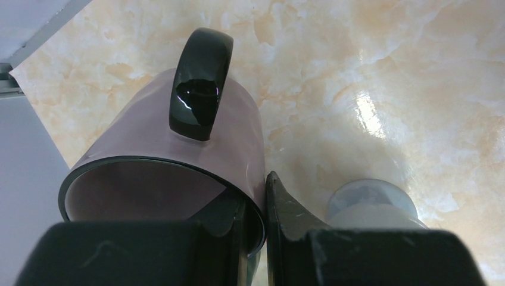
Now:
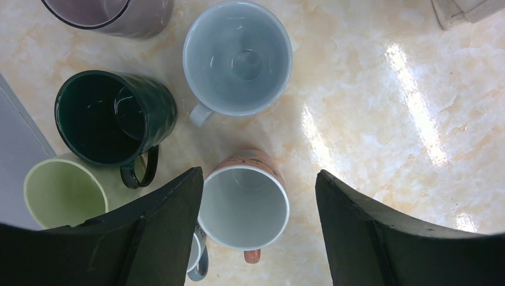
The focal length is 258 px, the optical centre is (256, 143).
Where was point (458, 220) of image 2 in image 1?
out of view
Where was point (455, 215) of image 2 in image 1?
out of view
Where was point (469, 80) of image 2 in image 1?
out of view
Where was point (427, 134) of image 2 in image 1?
out of view
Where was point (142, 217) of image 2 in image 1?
on the gripper
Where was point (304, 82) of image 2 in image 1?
hidden
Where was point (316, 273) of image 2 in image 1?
out of view
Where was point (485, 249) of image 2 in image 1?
on the gripper
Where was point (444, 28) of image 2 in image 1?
out of view
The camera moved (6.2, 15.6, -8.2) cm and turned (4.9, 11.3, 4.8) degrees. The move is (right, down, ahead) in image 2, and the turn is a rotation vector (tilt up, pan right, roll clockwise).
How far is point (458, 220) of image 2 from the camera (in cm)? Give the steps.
In image 1: out of view, so can't triangulate
Depth ≈ 31.3 cm
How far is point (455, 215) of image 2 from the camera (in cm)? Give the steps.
In image 1: out of view, so can't triangulate
Depth ≈ 31.2 cm
